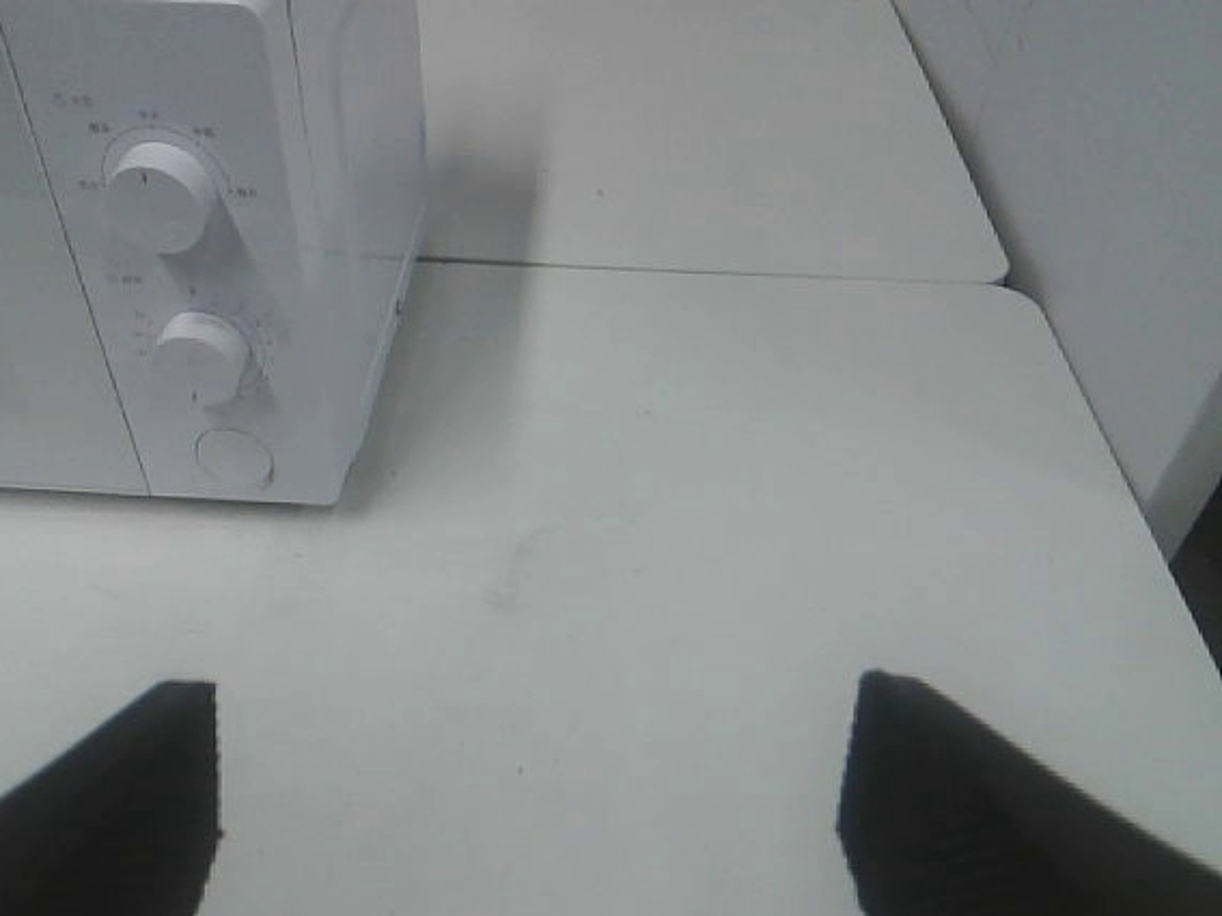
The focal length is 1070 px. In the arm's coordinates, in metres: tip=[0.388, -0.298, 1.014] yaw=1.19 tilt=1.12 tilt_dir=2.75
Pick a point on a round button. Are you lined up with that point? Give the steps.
Round button: at (160, 192)
Where the gripper would land if lowered straight down: below the picture
Error right in the picture ~ -0.126 m
Error up in the picture ~ 0.285 m
Picture right, in the arm's axes = (cos(yaw), sin(yaw)) = (cos(1.19), sin(1.19)) = (0.372, 0.928)
Picture up, in the arm's axes = (-sin(yaw), cos(yaw)) = (-0.928, 0.372)
Move = error right * picture right + error up * picture up = -0.126 * (0.372, 0.928) + 0.285 * (-0.928, 0.372) = (-0.311, -0.011) m
Goal = tip + move = (0.388, -0.298) + (-0.311, -0.011) = (0.077, -0.309) m
Length of the move = sqrt((-0.311)**2 + (-0.011)**2) = 0.311 m
Lined up (within 0.02 m)? 0.311 >= 0.02, so no
